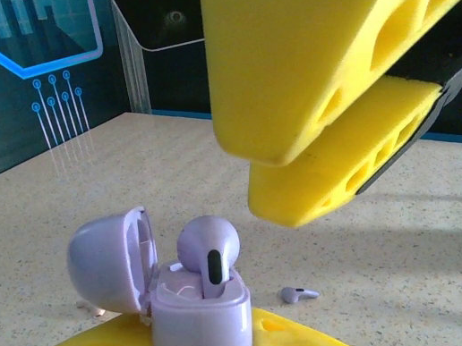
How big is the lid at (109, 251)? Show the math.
Actual size ≈ 1.8 cm
Edges: (102, 218), (124, 312)
Apparent size = sqrt((124 - 102)^2 + (312 - 218)^2) = 97 px
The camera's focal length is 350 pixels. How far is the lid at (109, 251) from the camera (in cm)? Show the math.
Distance from the camera = focal length * actual size / apparent size = 350 * 1.8 / 97 = 6.5 cm
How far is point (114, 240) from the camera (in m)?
0.063
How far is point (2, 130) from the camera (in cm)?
61.7
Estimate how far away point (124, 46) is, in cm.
81.6
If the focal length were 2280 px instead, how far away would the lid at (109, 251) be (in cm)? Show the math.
Distance from the camera = focal length * actual size / apparent size = 2280 * 1.8 / 97 = 42.3 cm
